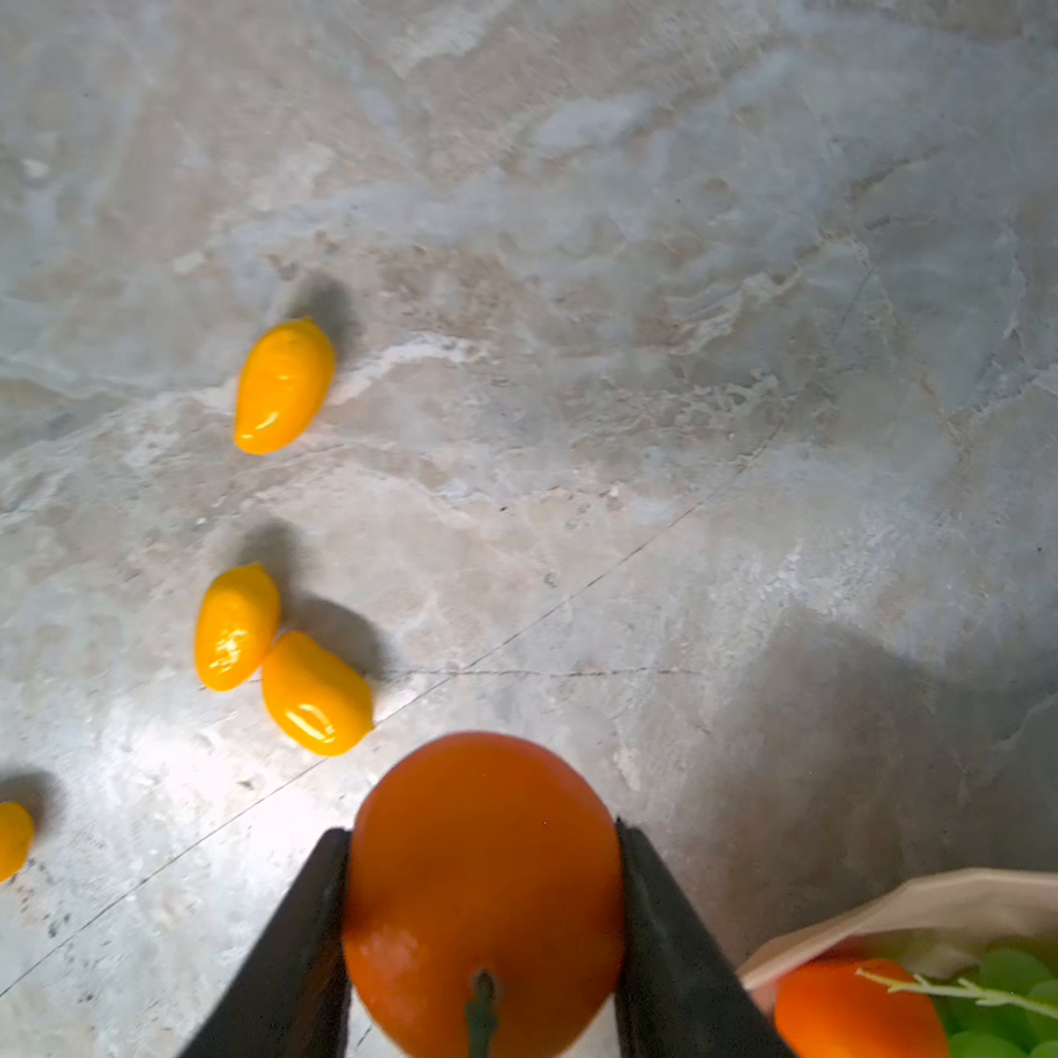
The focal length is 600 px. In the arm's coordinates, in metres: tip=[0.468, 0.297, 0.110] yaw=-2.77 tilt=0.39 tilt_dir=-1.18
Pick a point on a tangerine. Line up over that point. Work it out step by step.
Tangerine: pixel (482, 870)
Spot straight below the gripper: (474, 862)
Offset right in the image: about 0.001 m
Offset up in the image: about 0.010 m
Image right, in the arm's axes = (cos(yaw), sin(yaw)) = (cos(-2.77), sin(-2.77)) = (-0.932, -0.363)
Image up, in the arm's axes = (-sin(yaw), cos(yaw)) = (0.363, -0.932)
Move = offset right * image right + offset up * image up = 0.001 * (-0.932, -0.363) + 0.010 * (0.363, -0.932) = (0.003, -0.010) m
New position = tip + move = (0.468, 0.297) + (0.003, -0.010) = (0.471, 0.287) m
Distance to move = sqrt(0.003^2 + (-0.010)^2) = 0.010 m
Lined up before the move (within 0.02 m)? 0.010 < 0.02, so yes
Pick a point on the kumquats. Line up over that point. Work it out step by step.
Kumquats: pixel (282, 385)
Spot straight below the gripper: (474, 862)
Offset right in the image: about -0.055 m
Offset up in the image: about 0.082 m
Image right, in the arm's axes = (cos(yaw), sin(yaw)) = (cos(-2.77), sin(-2.77)) = (-0.932, -0.363)
Image up, in the arm's axes = (-sin(yaw), cos(yaw)) = (0.363, -0.932)
Move = offset right * image right + offset up * image up = -0.055 * (-0.932, -0.363) + 0.082 * (0.363, -0.932) = (0.081, -0.056) m
New position = tip + move = (0.468, 0.297) + (0.081, -0.056) = (0.549, 0.241) m
Distance to move = sqrt(0.081^2 + (-0.056)^2) = 0.098 m
Lined up before the move (within 0.02 m)? 0.098 >= 0.02, so no
